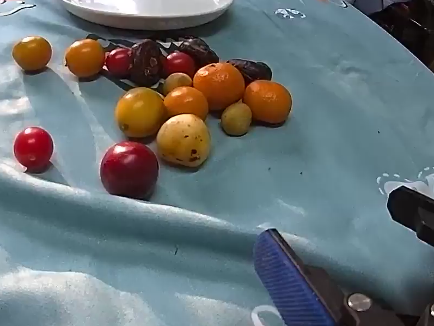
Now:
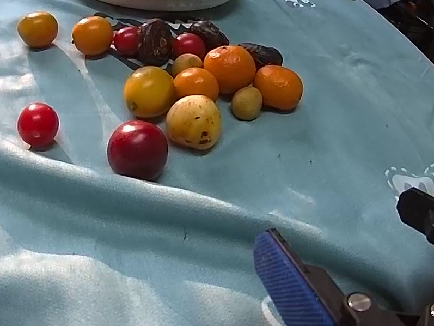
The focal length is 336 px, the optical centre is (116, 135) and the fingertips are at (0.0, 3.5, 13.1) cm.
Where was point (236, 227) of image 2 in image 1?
[225, 241]
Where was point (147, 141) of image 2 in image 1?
[137, 161]
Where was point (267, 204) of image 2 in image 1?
[256, 218]
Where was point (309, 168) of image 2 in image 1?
[299, 179]
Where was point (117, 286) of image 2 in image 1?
[111, 300]
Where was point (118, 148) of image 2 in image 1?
[111, 168]
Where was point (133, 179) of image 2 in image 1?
[124, 198]
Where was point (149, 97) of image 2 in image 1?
[139, 118]
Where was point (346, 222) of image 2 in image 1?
[336, 231]
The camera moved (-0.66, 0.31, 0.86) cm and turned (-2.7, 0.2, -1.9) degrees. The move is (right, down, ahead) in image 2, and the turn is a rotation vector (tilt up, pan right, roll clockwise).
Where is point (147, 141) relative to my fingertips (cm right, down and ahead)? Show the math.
In image 1: (137, 161)
Lens distortion: small
Corrected for the turn = (137, 161) rotated by (2.7, -0.2, 1.9) degrees = (135, 146)
Disparity in x = 135 − 147 = -12 px
Pixels from centre = 135 − 116 = 19 px
Depth = (focal length × move right − pixels from centre × move ahead) ÷ disparity = (336 × (-0.66) − 19 × 0.86) ÷ (-12) = (-221.76 − 16.34) ÷ (-12) = -238.1 ÷ (-12) = 19.8 cm
Right of the camera = (x − centre x) × depth ÷ focal length = (147 − 116) × 19.8 ÷ 336 = 1.8 cm
Down from the camera = (y − centre y) × depth ÷ focal length = (141 − 135) × 19.8 ÷ 336 = 0.4 cm
Offset = (right, down, depth) − fingertips = (1.8, 0.4, 19.8) − (0.0, 3.5, 13.1) = (1.8, -3.1, 6.7) cm
Is that point where the fingertips would close? no
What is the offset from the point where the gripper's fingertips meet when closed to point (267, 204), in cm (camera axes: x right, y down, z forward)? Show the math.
In image 1: (256, 218)
Lens distortion: too large to triangulate
Depth ≈ 20.3 cm
Right of the camera ≈ 10.0 cm
Down from the camera ≈ 4.6 cm
Offset = (right, down, depth) − fingertips = (10.0, 4.6, 20.3) − (0.0, 3.5, 13.1) = (10.0, 1.1, 7.2) cm
Is that point where the fingertips would close? no
